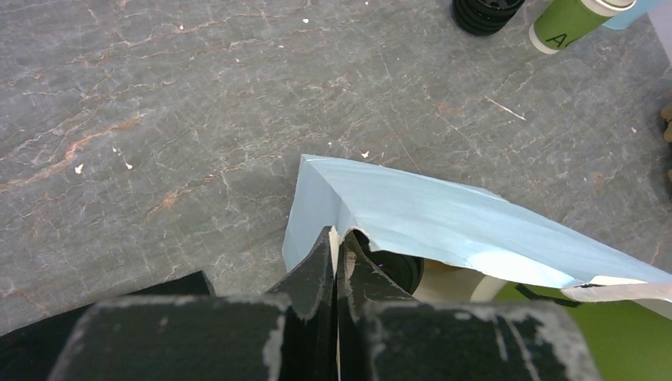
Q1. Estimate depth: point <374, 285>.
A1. 8.4 centimeters

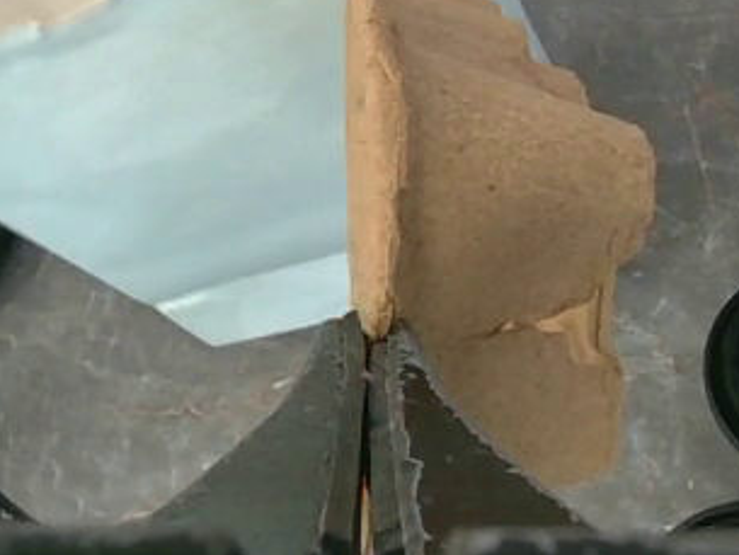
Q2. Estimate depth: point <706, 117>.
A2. 56.0 centimeters

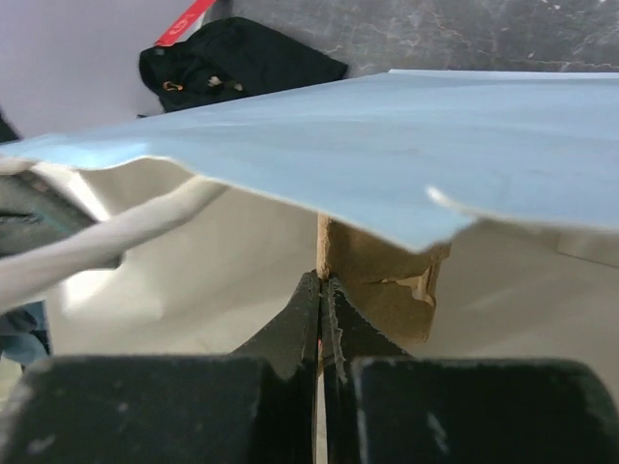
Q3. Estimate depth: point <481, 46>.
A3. 31.1 centimeters

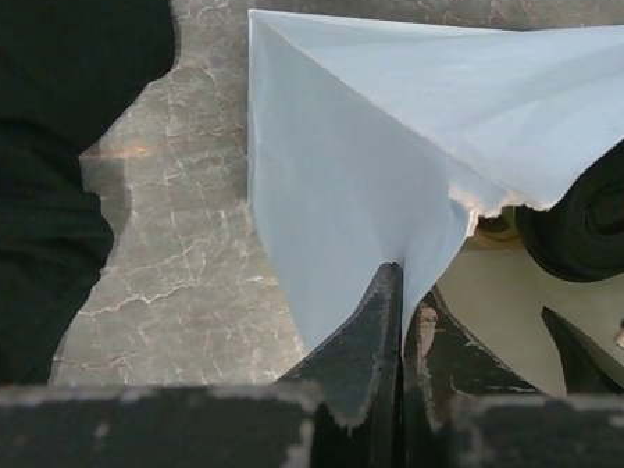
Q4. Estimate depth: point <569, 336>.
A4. 21.1 centimeters

